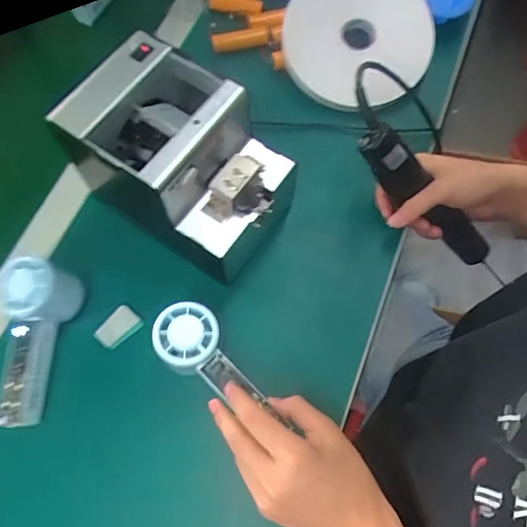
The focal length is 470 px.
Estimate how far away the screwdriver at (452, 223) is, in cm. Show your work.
Edge pixels: (371, 129), (503, 286)
Physical span across the view ≈ 21.4 cm
Span in the image = √((503 - 371)² + (286 - 129)²) = 205 px
Distance from the camera = focal length · physical span / span in the image = 470 · 21.4 / 205 = 49.1 cm
